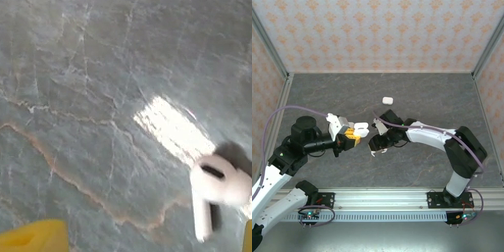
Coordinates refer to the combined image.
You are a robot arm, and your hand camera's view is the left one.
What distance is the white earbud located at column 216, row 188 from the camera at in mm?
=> Approximately 133mm
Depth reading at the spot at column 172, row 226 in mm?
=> Approximately 161mm
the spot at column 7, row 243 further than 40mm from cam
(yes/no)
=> Yes
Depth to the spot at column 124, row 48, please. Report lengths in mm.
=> Approximately 159mm
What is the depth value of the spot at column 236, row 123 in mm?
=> Approximately 137mm
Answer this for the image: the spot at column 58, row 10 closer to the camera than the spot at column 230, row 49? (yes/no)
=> No
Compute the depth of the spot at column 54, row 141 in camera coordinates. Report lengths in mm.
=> Approximately 192mm
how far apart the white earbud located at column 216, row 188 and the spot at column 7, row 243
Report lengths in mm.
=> Approximately 74mm
